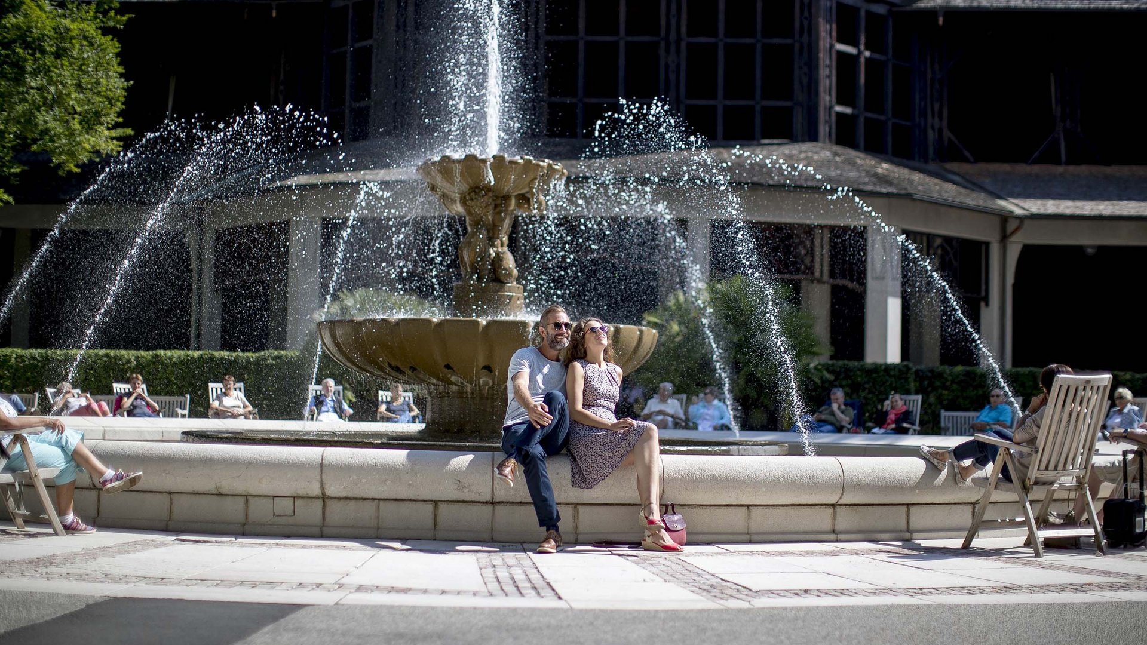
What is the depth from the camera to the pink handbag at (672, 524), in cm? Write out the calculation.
Edges: (668, 502), (683, 546)
True size across the line of sight ≈ 25.1 cm
Size in pixels = √((683 - 668)² + (546 - 502)²) = 46 px
Focal length ≈ 1200 px
Distance from the camera = focal length · true size / size in pixels = 1200 · 25.1 / 46 = 654.8 cm
